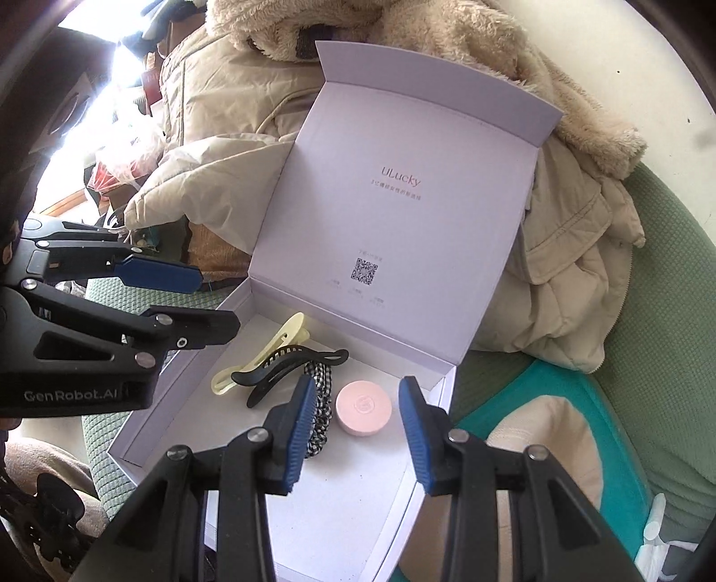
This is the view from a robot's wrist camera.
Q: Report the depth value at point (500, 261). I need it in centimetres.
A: 21.2 cm.
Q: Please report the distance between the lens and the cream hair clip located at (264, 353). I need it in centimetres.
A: 25.1 cm.
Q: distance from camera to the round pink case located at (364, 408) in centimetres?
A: 23.3 cm.
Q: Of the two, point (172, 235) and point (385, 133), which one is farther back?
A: Point (172, 235).
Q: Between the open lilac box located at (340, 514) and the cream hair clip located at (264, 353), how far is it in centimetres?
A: 16.5 cm.
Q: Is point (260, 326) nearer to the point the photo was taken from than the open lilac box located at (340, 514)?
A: No.
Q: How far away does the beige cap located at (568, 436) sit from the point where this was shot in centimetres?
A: 21.2 cm.
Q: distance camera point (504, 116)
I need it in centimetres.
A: 17.3 cm.
